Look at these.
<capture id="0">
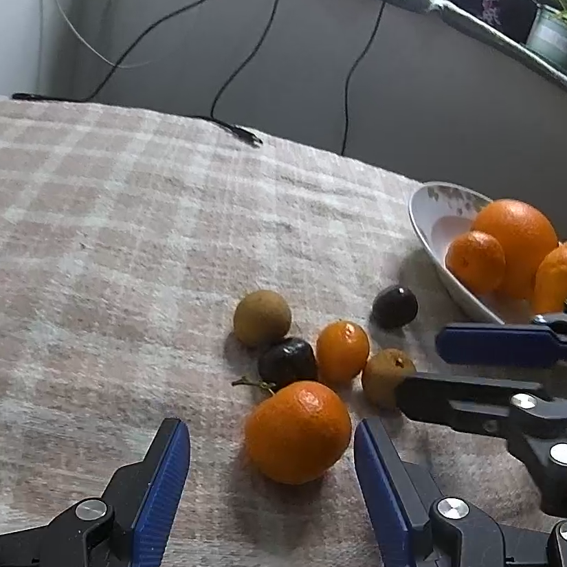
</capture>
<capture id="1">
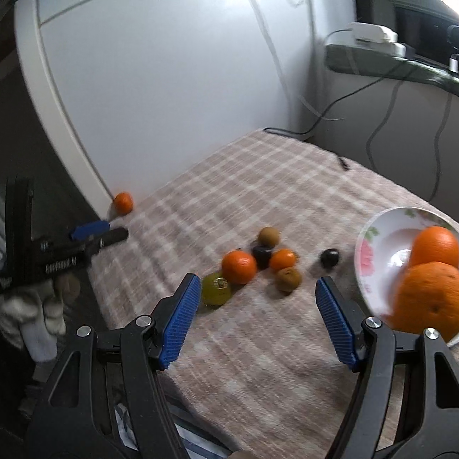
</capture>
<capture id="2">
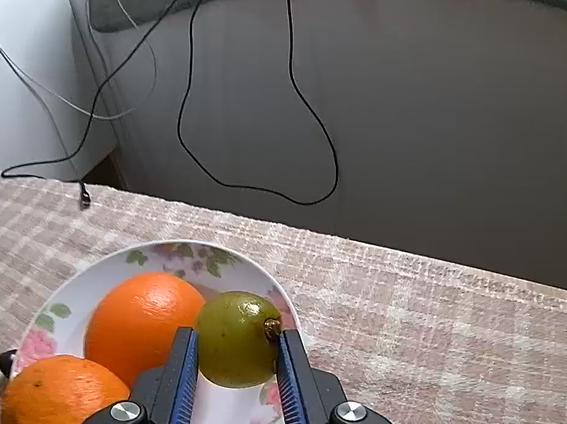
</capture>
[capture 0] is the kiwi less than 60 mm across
Yep
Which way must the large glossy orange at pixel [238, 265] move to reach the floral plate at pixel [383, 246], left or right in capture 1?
right
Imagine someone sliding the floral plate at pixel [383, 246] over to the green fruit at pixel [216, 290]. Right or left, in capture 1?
left
